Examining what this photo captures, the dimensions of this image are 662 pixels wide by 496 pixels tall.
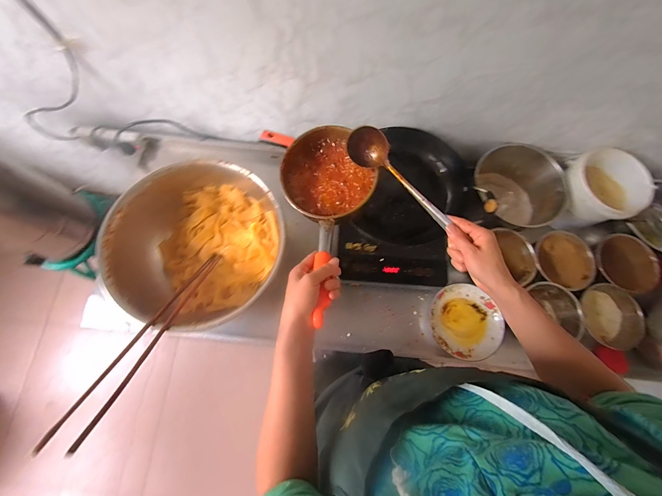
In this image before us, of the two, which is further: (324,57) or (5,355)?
(5,355)

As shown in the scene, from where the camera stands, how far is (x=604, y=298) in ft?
2.379

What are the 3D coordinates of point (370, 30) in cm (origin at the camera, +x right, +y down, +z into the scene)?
(7.3, -39.8, 52.5)

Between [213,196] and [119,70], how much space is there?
35.0 cm

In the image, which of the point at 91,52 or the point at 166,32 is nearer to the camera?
the point at 166,32

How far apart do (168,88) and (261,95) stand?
22.8 centimetres

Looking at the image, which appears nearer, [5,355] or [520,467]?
[520,467]

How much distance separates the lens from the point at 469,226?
434 millimetres

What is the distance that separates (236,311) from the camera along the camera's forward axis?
1.973ft

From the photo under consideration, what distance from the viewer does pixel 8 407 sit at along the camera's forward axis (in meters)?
1.260

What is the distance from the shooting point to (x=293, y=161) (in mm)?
543

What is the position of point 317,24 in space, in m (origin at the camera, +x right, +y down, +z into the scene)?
(-0.024, -0.408, 0.525)

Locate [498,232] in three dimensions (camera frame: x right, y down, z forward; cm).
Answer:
(43.2, -4.0, 73.9)

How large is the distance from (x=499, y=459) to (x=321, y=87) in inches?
28.22

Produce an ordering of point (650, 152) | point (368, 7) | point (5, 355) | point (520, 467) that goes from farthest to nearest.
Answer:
point (5, 355), point (650, 152), point (368, 7), point (520, 467)

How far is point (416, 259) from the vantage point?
2.395 feet

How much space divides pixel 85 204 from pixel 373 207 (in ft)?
3.187

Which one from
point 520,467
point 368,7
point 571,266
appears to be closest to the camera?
point 520,467

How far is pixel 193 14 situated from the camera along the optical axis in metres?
0.522

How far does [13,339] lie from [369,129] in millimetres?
1823

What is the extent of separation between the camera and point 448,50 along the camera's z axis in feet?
1.841

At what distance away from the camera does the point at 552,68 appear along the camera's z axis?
0.584m

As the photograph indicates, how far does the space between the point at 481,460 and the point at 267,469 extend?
24.4cm
